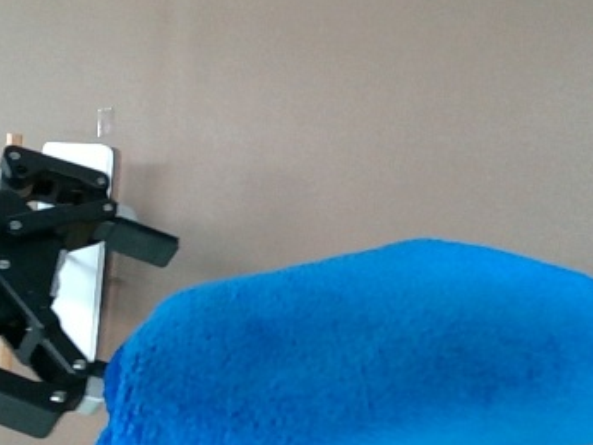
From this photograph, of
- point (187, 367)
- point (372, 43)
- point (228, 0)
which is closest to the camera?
point (187, 367)

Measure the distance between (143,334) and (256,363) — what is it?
2.4 cm

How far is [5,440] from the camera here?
29.84 inches

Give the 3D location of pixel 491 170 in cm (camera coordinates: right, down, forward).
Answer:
(13.7, -3.6, 50.1)

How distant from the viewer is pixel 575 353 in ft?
0.488

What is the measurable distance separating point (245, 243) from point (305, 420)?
0.473m

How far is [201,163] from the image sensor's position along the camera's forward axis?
0.630 meters

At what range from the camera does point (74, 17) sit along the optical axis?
72.4 centimetres

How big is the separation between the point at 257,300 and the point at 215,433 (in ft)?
0.102

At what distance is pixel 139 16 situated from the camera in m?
0.676

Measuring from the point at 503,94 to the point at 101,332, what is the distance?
448mm

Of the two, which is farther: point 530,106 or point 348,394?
point 530,106

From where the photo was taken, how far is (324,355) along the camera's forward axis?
0.139 meters

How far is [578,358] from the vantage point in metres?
0.149

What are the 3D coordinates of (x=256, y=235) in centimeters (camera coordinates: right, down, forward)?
(-3.7, 1.2, 59.7)

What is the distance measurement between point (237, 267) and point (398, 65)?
21.8 centimetres

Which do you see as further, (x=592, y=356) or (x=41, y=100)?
(x=41, y=100)

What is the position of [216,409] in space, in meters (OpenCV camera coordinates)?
(-0.016, 0.038, 0.130)

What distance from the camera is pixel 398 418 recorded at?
0.137m

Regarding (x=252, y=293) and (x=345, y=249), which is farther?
(x=345, y=249)

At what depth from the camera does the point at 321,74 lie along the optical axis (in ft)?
1.877

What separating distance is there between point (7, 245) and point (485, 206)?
33.7cm

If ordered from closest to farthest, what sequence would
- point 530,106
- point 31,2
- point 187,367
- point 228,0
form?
point 187,367, point 530,106, point 228,0, point 31,2
